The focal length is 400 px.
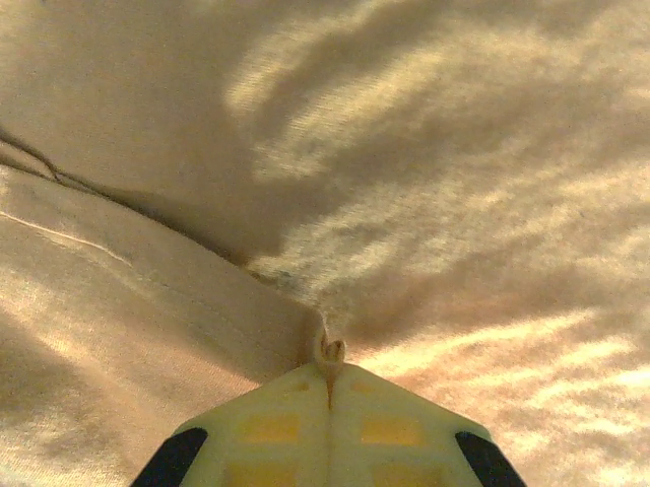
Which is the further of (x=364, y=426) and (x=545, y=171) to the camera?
(x=545, y=171)

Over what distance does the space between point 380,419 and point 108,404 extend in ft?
0.298

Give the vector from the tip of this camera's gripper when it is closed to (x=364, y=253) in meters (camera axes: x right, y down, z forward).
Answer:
(0.009, -0.032, 0.007)

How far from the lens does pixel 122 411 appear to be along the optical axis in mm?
117

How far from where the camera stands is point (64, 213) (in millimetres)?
102

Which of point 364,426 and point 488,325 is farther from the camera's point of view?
point 488,325

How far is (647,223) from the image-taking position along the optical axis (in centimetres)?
9.3

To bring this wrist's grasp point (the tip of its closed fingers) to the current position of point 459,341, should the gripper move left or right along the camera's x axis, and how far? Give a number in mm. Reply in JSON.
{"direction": "right", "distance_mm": 34}

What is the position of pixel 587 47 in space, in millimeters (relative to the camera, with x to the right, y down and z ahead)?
(57, -42, 84)

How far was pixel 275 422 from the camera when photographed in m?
0.068

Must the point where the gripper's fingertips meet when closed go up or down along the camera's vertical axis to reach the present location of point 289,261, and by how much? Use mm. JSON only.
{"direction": "up", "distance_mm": 30}

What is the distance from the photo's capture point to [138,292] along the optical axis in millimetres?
105

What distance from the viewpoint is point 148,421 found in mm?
117

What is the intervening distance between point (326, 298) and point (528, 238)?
52mm

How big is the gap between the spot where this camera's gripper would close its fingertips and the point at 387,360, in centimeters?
2.1

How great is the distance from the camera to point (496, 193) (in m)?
0.093

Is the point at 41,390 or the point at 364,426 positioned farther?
the point at 41,390

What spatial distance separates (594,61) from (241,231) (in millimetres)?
90

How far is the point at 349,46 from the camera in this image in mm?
88

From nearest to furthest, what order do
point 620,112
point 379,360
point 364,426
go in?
point 364,426
point 620,112
point 379,360

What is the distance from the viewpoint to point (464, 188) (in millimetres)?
94

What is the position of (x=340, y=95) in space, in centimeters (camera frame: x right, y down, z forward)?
(0.4, -3.4, 9.1)

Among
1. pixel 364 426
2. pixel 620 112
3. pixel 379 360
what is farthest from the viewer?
pixel 379 360

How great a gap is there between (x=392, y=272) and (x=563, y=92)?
56 millimetres

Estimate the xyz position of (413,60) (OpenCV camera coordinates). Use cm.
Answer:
(2.0, -4.1, 8.8)

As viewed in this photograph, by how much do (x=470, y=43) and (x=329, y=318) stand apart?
0.074 m

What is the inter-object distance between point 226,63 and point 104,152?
0.040 m
